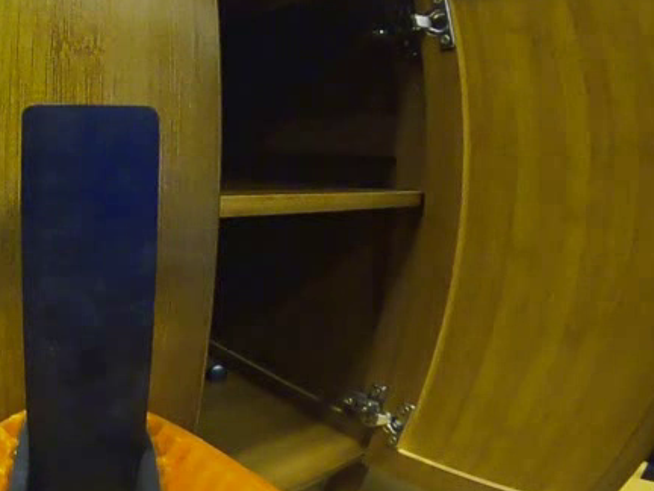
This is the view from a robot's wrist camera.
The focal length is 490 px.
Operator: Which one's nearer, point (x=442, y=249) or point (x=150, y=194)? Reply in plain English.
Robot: Point (x=150, y=194) is in front.
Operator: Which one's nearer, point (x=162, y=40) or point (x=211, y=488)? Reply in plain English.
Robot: Point (x=211, y=488) is in front.
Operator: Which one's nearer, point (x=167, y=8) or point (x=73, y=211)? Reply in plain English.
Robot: Point (x=73, y=211) is in front.
